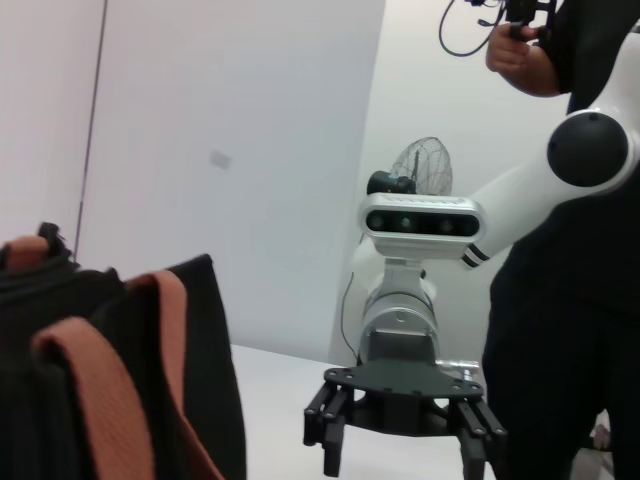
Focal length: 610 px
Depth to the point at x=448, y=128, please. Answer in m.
The point at x=448, y=128 appears at a camera distance of 2.52 m.
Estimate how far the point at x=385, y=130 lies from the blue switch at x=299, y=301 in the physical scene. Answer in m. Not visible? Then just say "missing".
missing
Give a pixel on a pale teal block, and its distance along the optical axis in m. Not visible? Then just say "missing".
missing
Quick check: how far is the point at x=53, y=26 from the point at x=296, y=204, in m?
The segment joining the point at x=53, y=26 and the point at x=296, y=204 has a length of 0.38 m.
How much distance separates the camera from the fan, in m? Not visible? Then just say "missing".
Judging by eye, the fan is 2.55 m from the camera.
